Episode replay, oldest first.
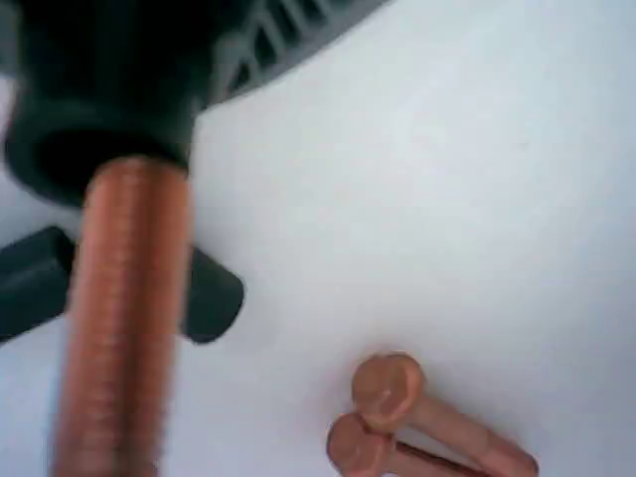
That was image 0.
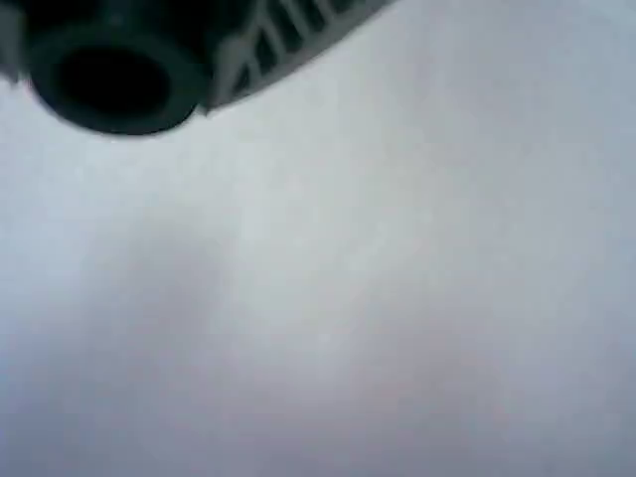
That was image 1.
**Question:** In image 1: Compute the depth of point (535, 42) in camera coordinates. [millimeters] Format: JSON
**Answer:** {"estimate_mm": 144}

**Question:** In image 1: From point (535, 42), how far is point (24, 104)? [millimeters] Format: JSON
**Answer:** {"estimate_mm": 177}

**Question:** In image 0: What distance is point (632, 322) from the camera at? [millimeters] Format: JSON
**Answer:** {"estimate_mm": 177}

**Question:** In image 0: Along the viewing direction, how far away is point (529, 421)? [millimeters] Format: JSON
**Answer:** {"estimate_mm": 174}

